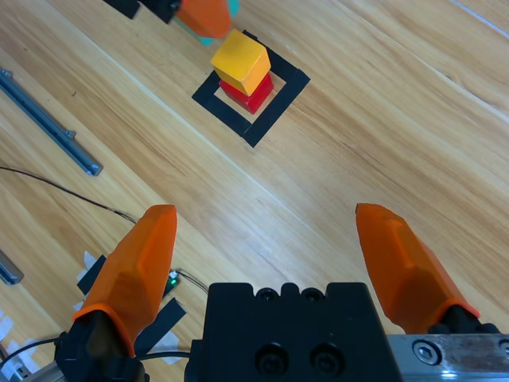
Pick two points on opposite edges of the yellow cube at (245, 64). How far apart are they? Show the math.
Physical span ≈ 5.1 cm
Opposite edges: (220, 47), (264, 77)
Span in pixels = √((264 − 220)² + (77 − 47)²) = 53 px
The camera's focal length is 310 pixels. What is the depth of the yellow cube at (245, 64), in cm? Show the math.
Distance = focal length × physical span ÷ span in pixels = 310 × 5.1 ÷ 53 = 29.8 cm
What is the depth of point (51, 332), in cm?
41.1
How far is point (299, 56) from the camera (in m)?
0.360
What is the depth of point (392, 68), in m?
0.340
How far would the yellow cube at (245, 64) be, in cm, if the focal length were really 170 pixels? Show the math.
Distance = focal length × physical span ÷ span in pixels = 170 × 5.1 ÷ 53 = 16.4 cm
